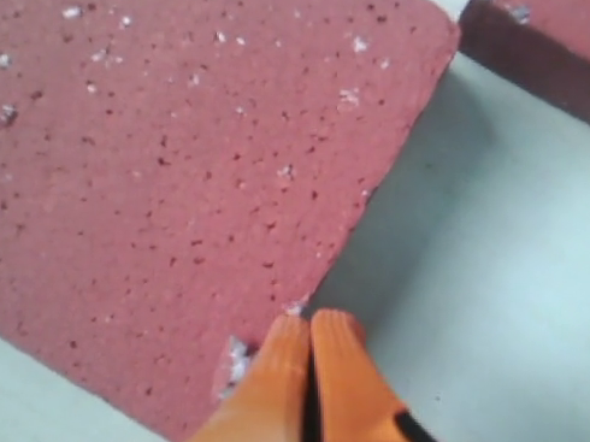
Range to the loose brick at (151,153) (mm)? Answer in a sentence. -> The camera sees the loose brick at (151,153) at a depth of 139 millimetres.
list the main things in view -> reddish speckled block, orange gripper fingers, pale surface, part of another reddish block
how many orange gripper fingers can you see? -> two
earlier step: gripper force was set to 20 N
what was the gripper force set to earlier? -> 20 N
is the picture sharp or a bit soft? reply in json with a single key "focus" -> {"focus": "a bit soft"}
